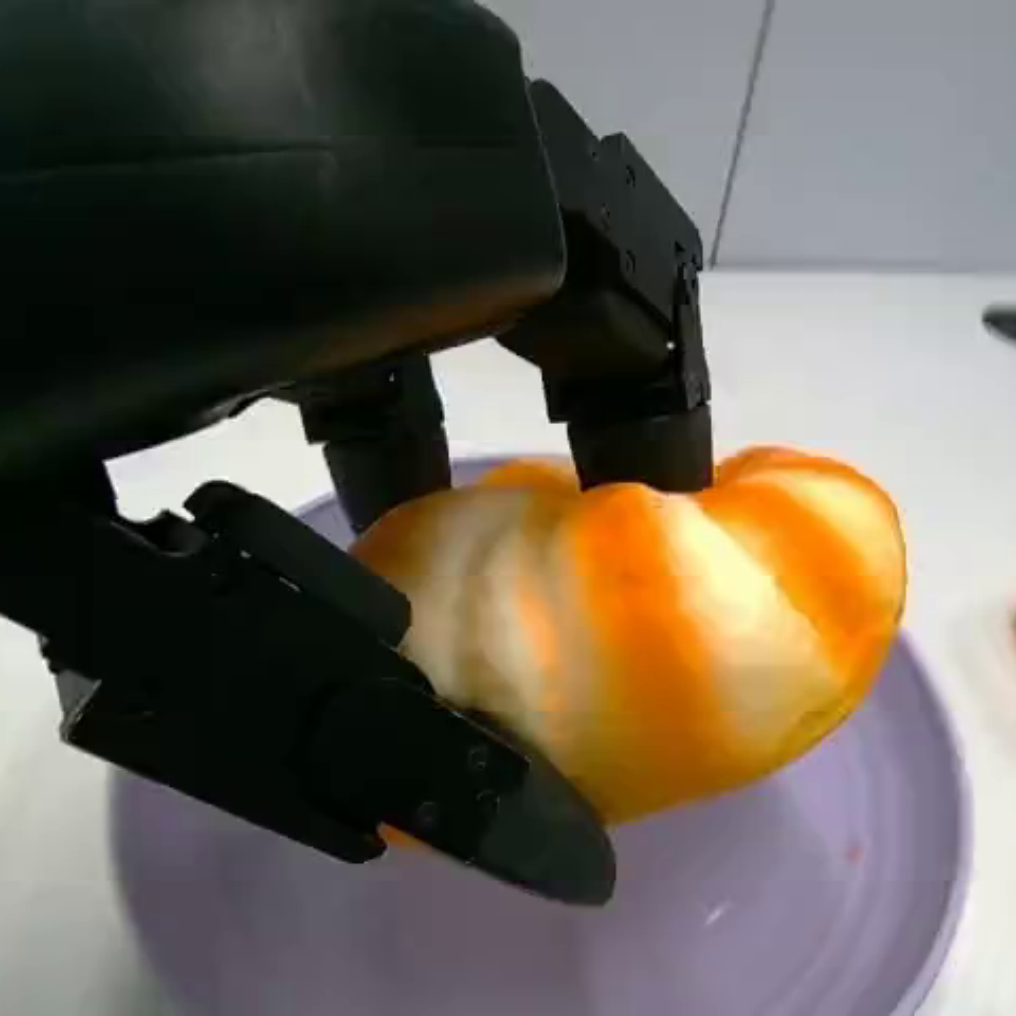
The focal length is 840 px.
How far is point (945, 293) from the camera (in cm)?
47.1
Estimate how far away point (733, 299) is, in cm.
44.3
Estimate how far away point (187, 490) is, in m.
0.290
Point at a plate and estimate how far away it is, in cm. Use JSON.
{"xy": [801, 894], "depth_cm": 18.9}
